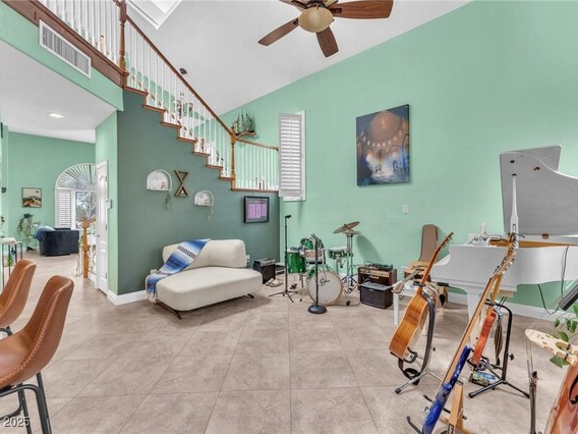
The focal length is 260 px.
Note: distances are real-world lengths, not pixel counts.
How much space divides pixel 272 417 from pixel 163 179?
136 inches

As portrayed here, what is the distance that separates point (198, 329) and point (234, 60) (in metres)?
4.80

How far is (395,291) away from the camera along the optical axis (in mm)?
1847

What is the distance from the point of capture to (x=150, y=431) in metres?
1.45

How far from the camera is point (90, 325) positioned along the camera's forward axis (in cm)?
289

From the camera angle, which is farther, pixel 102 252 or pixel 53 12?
pixel 102 252

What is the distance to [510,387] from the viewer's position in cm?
173

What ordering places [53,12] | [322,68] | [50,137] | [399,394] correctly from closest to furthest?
[399,394] < [53,12] < [322,68] < [50,137]

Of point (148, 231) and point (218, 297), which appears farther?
point (148, 231)

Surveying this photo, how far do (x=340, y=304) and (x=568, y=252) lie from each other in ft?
7.57

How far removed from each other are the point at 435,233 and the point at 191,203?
3.67 meters

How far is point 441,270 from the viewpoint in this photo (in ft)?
6.71

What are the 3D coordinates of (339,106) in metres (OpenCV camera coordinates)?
(0.90, -1.96, 4.53)

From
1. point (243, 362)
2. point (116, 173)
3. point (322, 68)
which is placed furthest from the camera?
point (322, 68)

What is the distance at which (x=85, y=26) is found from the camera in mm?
3069

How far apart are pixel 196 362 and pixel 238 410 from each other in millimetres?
689

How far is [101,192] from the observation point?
13.1 ft

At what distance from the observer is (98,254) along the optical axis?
163 inches

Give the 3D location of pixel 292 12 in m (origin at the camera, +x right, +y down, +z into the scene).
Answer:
(0.06, -3.00, 3.77)

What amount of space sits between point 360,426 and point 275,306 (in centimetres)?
204

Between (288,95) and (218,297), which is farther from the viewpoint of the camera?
(288,95)

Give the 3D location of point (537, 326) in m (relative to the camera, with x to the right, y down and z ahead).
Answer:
(2.62, 1.15, 2.61)

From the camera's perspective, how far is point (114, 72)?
336 centimetres
